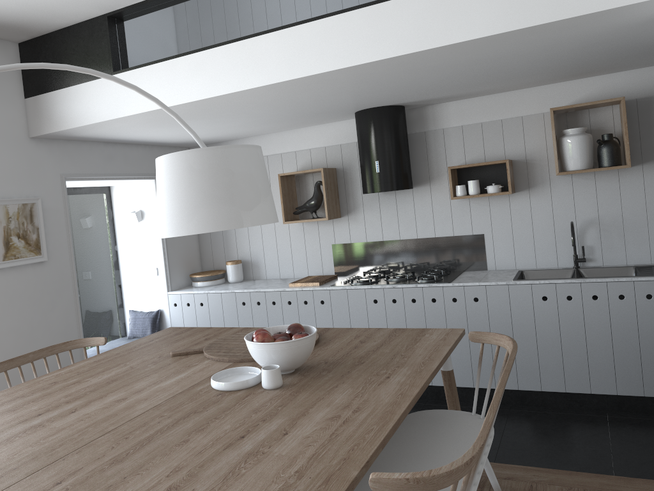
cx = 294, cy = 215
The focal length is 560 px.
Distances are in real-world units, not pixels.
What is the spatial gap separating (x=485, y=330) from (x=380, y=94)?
6.05 feet

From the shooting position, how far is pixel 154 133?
181 inches

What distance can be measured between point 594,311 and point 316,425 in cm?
273

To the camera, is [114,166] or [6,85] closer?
[6,85]

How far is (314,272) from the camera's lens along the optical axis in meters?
5.29

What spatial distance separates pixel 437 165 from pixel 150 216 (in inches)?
106

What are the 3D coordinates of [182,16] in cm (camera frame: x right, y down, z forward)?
(-71, -125, 356)

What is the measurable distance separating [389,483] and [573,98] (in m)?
3.77

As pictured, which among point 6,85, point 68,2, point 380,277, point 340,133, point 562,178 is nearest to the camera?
point 68,2

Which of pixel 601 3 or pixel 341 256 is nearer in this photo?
pixel 601 3

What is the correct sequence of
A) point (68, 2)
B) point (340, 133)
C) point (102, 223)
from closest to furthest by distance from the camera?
point (68, 2), point (340, 133), point (102, 223)

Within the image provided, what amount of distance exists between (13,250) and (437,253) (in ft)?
10.7

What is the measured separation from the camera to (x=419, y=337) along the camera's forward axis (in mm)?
2740

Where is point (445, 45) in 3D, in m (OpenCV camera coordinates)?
(0.74, -0.83, 2.77)

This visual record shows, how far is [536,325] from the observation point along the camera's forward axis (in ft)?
12.8

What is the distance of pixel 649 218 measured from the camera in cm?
405

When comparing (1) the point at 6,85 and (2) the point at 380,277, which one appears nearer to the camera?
(1) the point at 6,85

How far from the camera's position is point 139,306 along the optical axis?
5550 mm

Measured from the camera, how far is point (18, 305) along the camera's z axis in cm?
396

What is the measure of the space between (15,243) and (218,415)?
2.66 metres

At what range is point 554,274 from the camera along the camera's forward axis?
4251 millimetres

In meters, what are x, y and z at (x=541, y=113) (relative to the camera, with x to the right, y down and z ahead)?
(1.89, -0.78, 4.32)

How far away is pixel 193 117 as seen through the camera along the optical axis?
4.04 meters
